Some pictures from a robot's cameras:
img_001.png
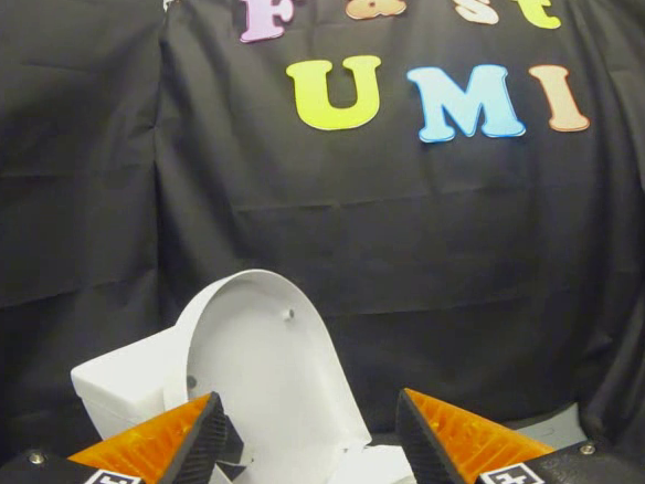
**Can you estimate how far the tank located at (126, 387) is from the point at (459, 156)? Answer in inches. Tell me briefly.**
Just about 46.4 in.

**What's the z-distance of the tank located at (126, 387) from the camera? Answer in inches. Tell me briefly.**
Depth: 10.4 in.

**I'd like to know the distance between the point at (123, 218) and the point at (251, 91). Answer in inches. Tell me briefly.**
approx 26.0 in

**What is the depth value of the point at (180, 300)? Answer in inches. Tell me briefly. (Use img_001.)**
43.5 in or so.

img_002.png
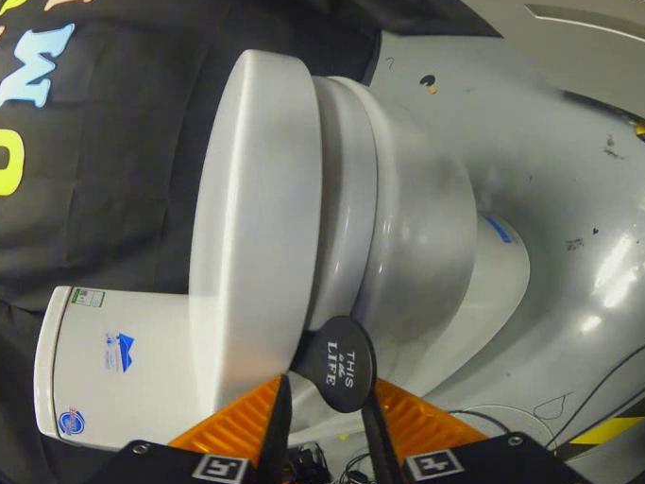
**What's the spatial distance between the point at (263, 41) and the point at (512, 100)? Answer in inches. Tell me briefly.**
approx 31.4 in

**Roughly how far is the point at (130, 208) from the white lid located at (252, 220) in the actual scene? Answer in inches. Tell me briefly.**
Roughly 41.0 in in a straight line.

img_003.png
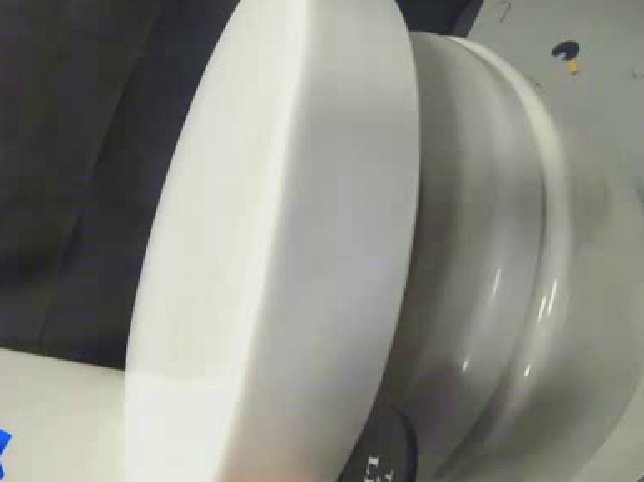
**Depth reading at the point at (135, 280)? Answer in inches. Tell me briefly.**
The camera is 43.2 in from the point at (135, 280).

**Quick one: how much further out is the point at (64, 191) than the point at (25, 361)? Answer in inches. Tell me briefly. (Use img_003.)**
Estimated 18.5 in.

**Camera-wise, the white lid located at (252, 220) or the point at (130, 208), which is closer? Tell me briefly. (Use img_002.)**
It looks like the white lid located at (252, 220) is nearer.

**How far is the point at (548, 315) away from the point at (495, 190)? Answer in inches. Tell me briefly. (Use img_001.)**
Around 21.1 in.

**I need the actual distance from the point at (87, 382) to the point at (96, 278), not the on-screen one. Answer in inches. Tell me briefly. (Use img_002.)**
That's roughly 31.9 in.

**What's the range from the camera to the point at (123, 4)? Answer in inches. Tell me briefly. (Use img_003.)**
Approximately 35.3 in.

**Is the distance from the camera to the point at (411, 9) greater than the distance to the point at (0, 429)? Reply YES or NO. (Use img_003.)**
YES

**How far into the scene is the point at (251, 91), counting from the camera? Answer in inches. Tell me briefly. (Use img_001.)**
Depth: 45.6 in.

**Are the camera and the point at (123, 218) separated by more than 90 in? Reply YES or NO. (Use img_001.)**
NO

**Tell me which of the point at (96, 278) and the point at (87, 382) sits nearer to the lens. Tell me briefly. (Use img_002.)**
The point at (87, 382) is nearer the lens.

